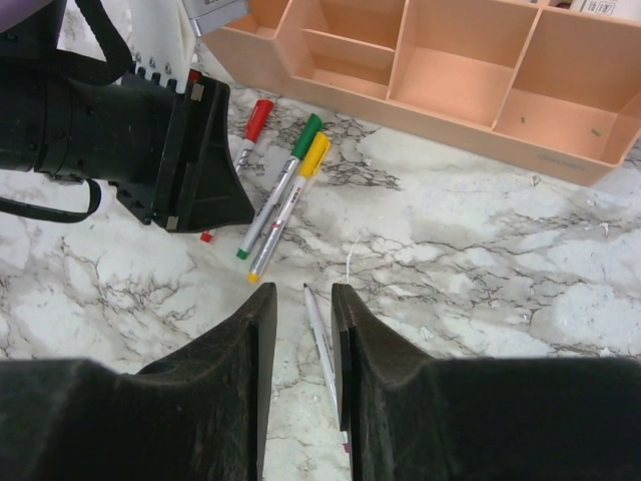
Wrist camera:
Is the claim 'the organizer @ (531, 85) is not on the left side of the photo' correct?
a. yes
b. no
a
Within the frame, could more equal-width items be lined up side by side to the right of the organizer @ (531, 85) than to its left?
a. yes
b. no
b
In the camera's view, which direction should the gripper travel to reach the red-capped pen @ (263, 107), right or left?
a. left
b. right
a
